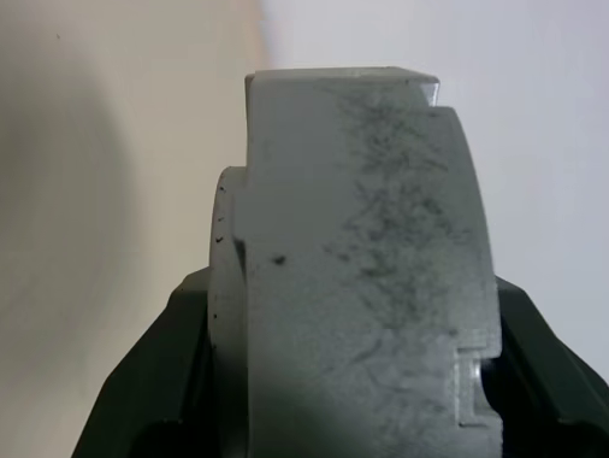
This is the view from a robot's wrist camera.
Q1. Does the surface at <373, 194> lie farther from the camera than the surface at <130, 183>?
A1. no

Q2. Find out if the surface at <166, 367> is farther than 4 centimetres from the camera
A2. yes

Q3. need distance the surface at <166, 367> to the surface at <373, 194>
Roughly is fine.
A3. About 4 centimetres apart.

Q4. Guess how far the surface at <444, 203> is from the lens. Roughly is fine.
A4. Looks like 6 centimetres.

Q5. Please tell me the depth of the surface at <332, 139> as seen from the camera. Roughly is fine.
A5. Its depth is about 7 centimetres.

